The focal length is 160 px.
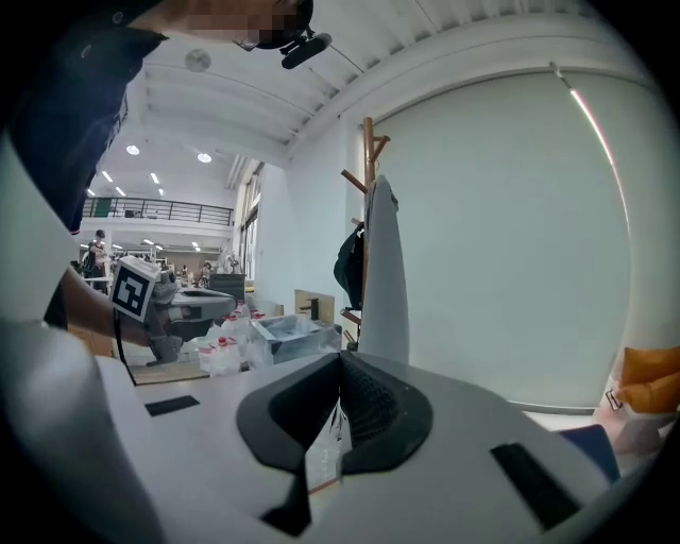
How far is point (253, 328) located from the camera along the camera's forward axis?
101.2 cm

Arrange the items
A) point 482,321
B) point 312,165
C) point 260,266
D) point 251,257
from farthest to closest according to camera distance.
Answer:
point 251,257 > point 260,266 > point 312,165 > point 482,321

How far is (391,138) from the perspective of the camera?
3.534ft

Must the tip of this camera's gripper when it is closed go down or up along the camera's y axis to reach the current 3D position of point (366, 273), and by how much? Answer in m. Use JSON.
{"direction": "up", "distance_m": 0.050}

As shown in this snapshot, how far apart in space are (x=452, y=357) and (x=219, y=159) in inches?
293.42

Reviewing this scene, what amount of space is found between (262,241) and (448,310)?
265.5 cm

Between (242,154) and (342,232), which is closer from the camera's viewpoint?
(342,232)

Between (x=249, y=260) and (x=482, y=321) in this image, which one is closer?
(x=482, y=321)

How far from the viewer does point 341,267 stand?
0.455m

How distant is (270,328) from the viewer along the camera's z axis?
1.142 m

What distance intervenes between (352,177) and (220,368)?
1.581 metres

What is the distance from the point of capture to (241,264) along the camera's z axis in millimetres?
4522

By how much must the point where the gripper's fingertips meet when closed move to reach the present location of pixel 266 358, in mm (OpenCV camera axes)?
(-444, 461, 729)

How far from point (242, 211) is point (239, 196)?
2.001 feet

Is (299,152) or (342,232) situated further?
(299,152)

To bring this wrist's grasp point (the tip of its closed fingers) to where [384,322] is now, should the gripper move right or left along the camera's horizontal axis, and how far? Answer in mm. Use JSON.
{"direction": "right", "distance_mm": 63}

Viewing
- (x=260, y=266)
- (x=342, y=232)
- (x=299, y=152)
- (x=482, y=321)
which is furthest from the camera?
(x=260, y=266)

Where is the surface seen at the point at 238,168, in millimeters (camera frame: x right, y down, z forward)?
(-3569, -3603, 4395)

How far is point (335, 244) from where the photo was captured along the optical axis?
1215 millimetres

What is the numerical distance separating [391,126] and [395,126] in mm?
48

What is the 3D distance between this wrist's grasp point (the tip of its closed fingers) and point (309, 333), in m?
0.926

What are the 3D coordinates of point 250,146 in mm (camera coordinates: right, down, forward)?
(-1146, -1584, 1532)

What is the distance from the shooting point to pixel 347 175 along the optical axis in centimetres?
40.8

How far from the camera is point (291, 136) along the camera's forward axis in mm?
1680

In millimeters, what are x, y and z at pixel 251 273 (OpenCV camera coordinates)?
(-2368, 31, 3865)

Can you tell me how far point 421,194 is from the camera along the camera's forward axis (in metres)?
0.944

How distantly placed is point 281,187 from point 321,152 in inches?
36.83
